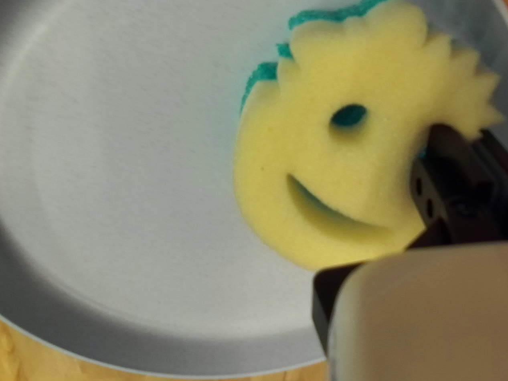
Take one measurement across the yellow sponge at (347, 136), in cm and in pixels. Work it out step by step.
True span ≈ 9.6 cm
Opposite edges: (269, 247), (427, 25)
Span in pixels = √((427 - 269)² + (247 - 25)²) = 272 px
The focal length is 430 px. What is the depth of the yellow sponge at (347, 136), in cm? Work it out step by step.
Depth = focal length · true span / span in pixels = 430 · 9.6 / 272 = 15.2 cm
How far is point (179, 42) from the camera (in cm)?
15.8
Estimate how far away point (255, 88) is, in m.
0.145
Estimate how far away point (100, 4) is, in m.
0.147
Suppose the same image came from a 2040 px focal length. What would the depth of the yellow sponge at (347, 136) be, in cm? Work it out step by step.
Depth = focal length · true span / span in pixels = 2040 · 9.6 / 272 = 72.0 cm
